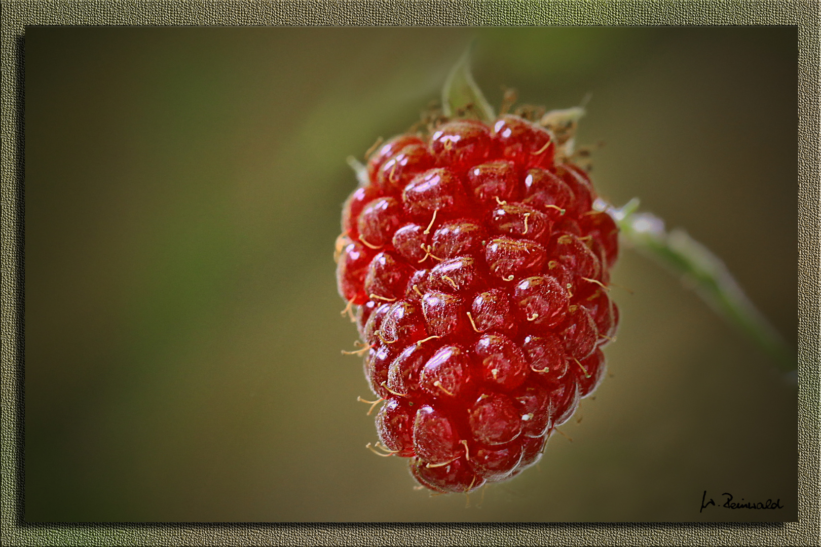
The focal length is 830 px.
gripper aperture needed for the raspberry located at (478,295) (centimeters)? It measures about 1.5 cm.
